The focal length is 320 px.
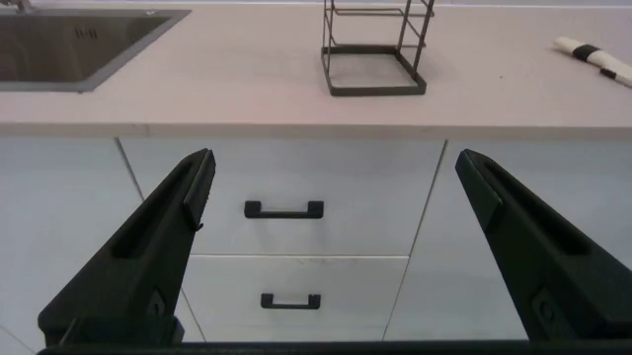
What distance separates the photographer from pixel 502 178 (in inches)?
4.27

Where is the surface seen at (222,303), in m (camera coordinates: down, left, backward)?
(0.208, 0.161, -0.570)

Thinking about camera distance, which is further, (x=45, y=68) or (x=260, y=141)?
(x=45, y=68)

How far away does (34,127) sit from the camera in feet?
1.064

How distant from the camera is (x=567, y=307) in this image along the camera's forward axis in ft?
0.241

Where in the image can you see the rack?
(373, 54)

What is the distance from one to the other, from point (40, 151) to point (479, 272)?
0.615 meters

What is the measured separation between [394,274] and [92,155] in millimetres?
445

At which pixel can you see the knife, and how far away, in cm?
[595, 59], 44.8 cm

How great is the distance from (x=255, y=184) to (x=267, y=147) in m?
0.058

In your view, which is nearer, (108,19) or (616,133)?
(616,133)

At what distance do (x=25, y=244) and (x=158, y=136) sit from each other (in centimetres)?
32.4

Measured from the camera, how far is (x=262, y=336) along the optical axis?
2.163ft

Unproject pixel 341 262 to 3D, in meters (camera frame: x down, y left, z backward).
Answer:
(0.118, -0.042, -0.493)

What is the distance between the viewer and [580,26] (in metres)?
0.620

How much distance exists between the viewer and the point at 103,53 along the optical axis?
68.6 cm

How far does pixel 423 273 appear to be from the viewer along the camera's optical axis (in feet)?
1.679

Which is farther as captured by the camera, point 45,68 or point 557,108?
point 45,68

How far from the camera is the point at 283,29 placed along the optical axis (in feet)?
1.883
